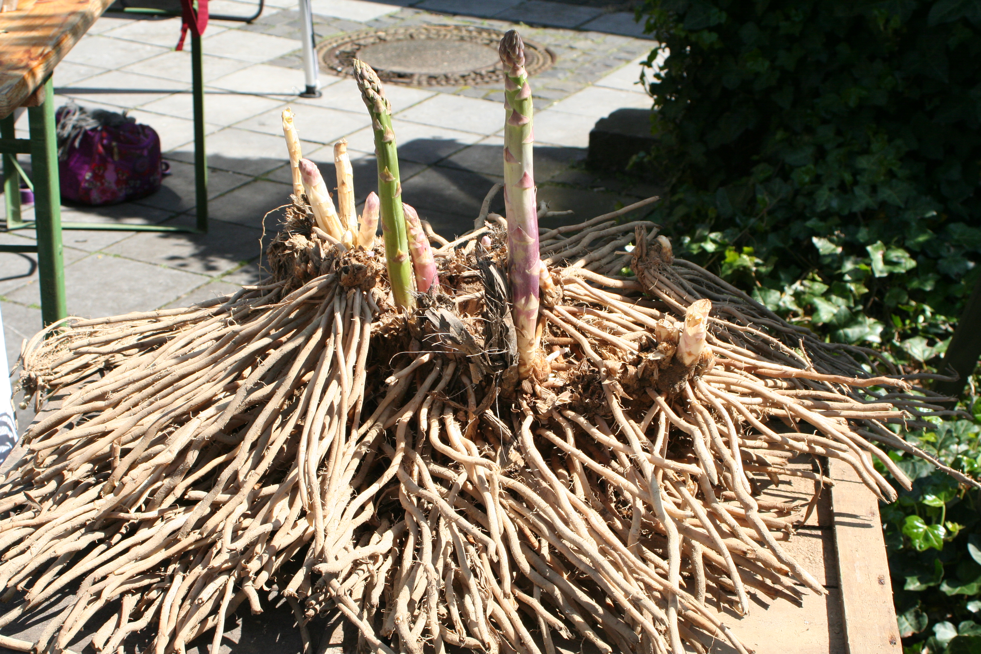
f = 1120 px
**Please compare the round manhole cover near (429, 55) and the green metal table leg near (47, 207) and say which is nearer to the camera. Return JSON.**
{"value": "green metal table leg"}

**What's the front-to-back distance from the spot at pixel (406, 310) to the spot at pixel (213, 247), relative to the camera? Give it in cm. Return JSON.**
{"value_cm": 105}

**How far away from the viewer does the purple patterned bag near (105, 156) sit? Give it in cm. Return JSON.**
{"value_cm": 255}

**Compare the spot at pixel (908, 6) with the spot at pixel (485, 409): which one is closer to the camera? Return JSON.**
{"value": "spot at pixel (485, 409)"}

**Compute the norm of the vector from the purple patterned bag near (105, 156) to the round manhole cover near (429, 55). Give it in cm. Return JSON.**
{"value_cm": 135}

